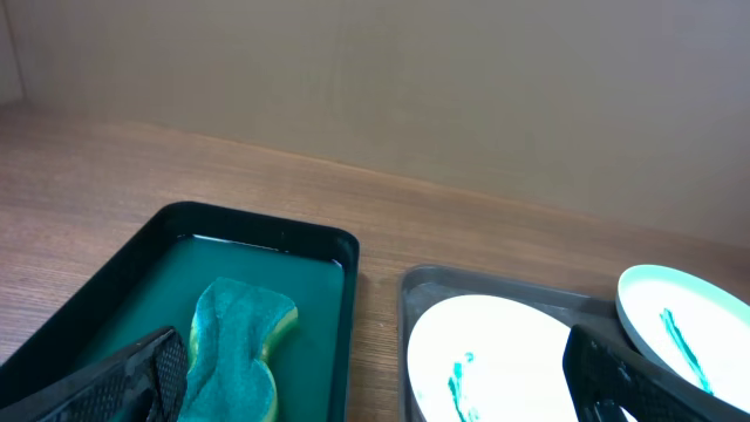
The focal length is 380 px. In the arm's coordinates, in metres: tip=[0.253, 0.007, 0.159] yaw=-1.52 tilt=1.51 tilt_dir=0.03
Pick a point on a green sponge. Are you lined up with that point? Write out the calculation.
Green sponge: at (246, 315)
Spot straight below the gripper: below the picture
Offset right in the picture ≈ -0.062 m
Offset up in the picture ≈ 0.132 m
Picture right, in the arm's axes = (cos(yaw), sin(yaw)) = (cos(-1.52), sin(-1.52)) = (0.051, -0.999)
Picture up, in the arm's axes = (-sin(yaw), cos(yaw)) = (0.999, 0.051)
Move = offset right × picture right + offset up × picture up = -0.062 × (0.051, -0.999) + 0.132 × (0.999, 0.051) = (0.129, 0.069) m
Goal = tip + move = (0.253, 0.007) + (0.129, 0.069) = (0.382, 0.076) m
Distance to move = √(0.129² + 0.069²) = 0.146 m
Lined up (within 0.02 m)? 0.146 ≥ 0.02, so no
